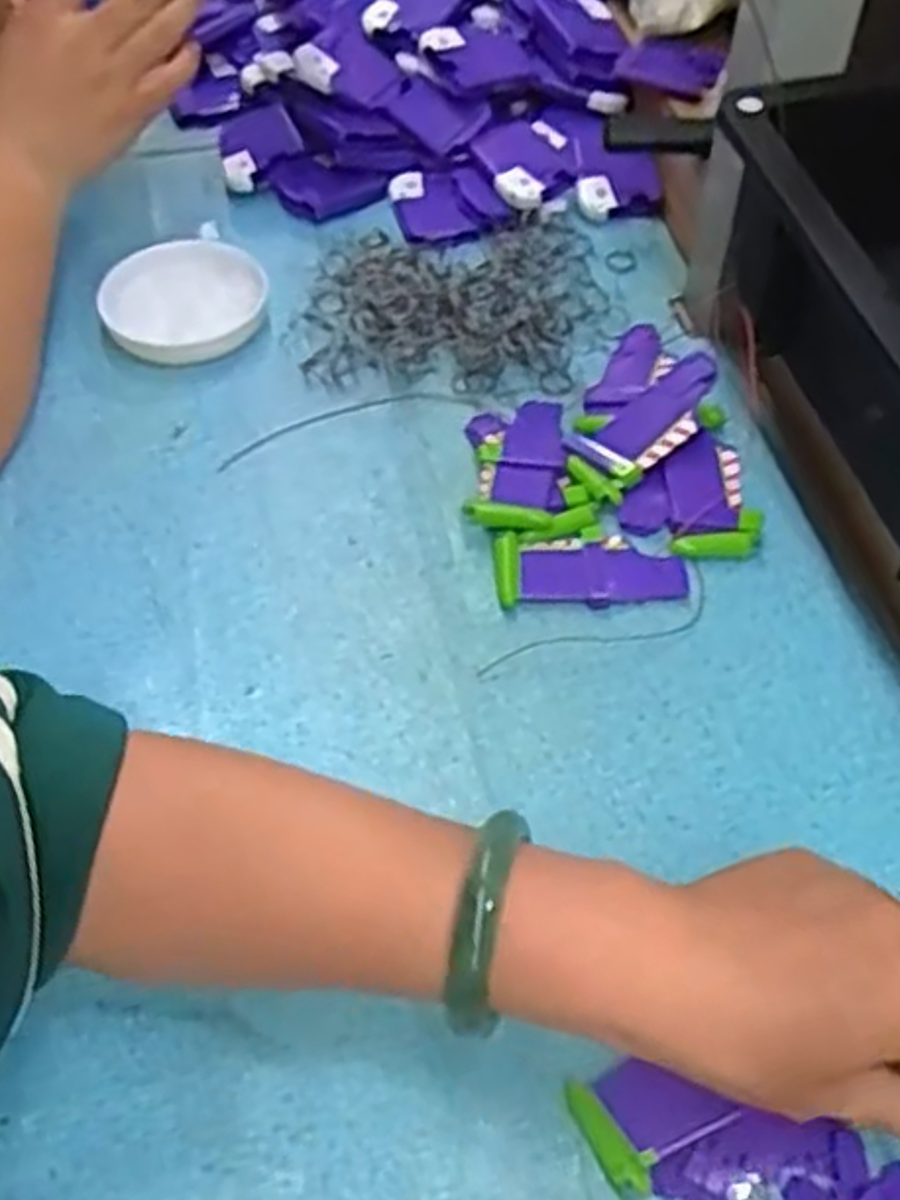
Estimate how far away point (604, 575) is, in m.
0.55
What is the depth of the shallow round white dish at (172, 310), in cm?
65.4
